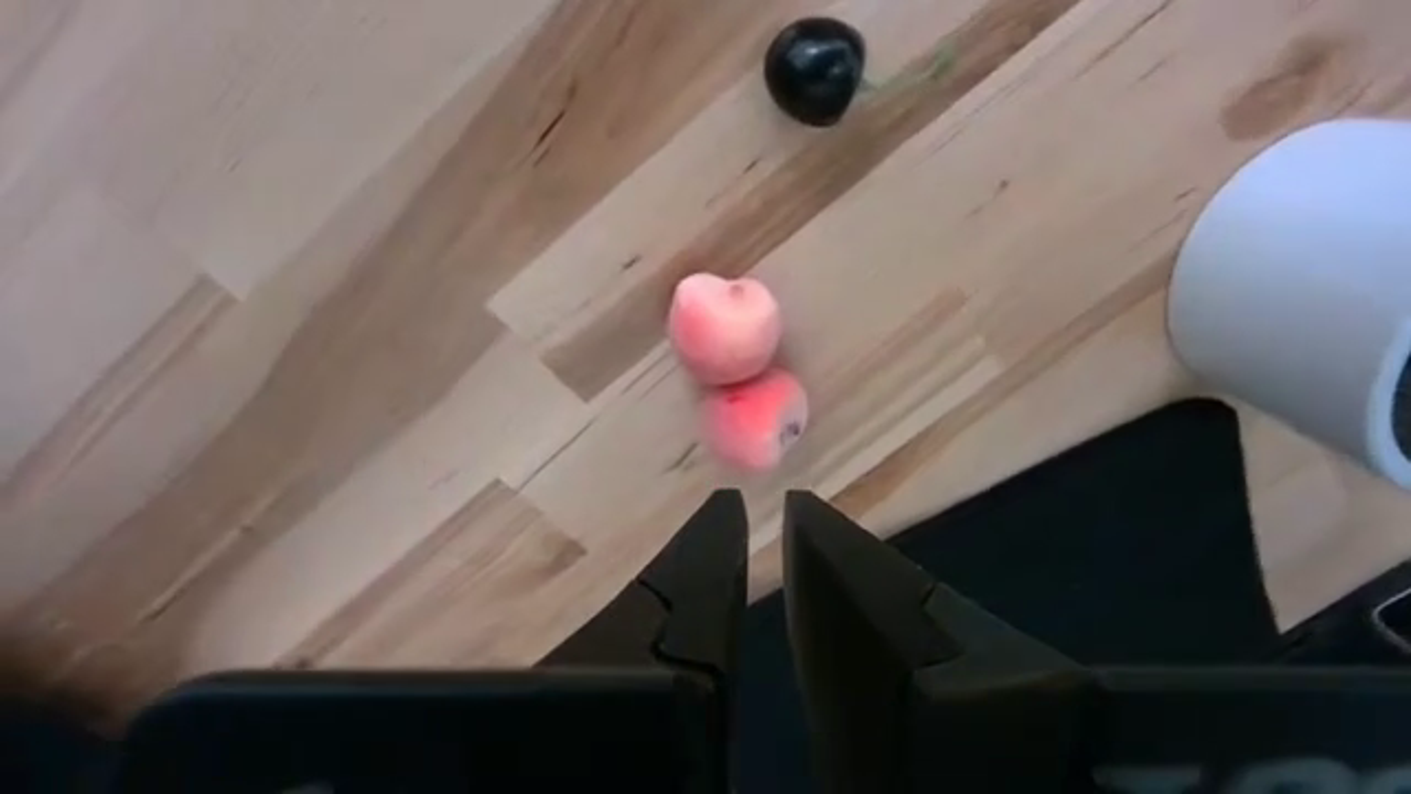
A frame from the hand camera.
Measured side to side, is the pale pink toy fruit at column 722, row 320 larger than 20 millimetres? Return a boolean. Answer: True
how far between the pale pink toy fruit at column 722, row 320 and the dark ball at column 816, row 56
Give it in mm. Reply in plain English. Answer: Approximately 69 millimetres.
